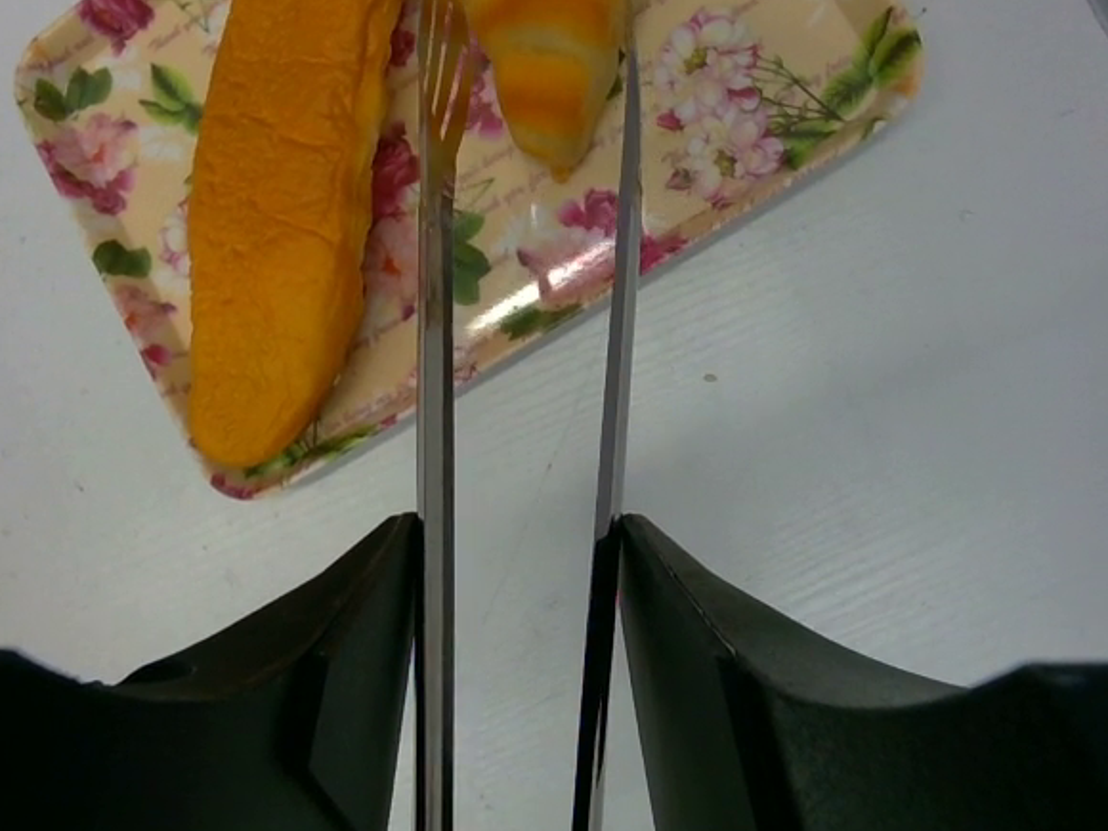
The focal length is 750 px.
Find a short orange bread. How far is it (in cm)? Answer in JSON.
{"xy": [281, 188], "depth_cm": 25.5}
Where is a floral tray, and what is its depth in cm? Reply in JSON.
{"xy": [782, 52], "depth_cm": 25.9}
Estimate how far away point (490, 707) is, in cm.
28.3
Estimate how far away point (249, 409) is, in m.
0.26
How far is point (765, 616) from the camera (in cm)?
9.3
